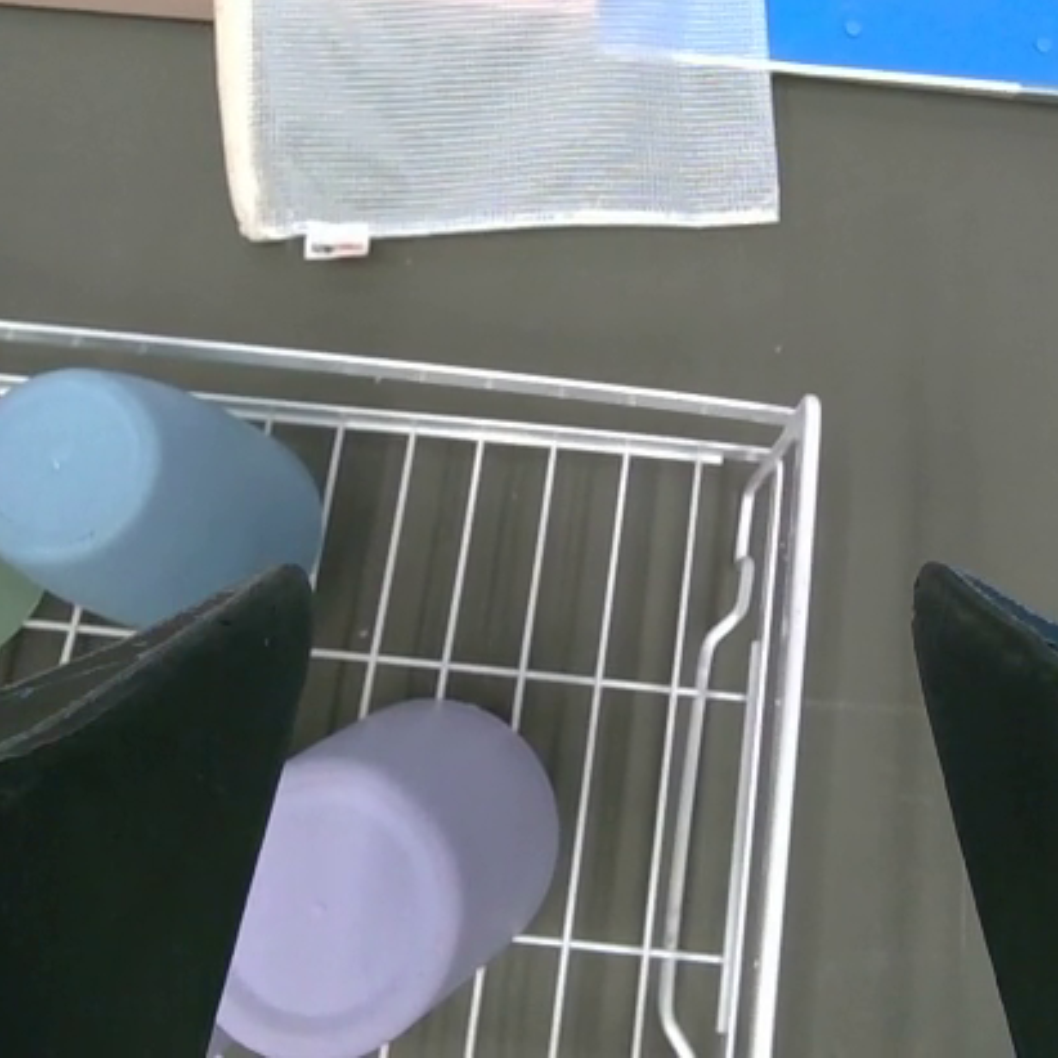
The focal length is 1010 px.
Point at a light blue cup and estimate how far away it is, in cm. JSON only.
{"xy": [111, 485], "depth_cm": 25.5}
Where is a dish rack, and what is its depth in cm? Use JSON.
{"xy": [575, 557], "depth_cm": 40.3}
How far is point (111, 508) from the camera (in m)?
0.254
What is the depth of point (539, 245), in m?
0.437
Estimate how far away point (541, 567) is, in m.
0.402
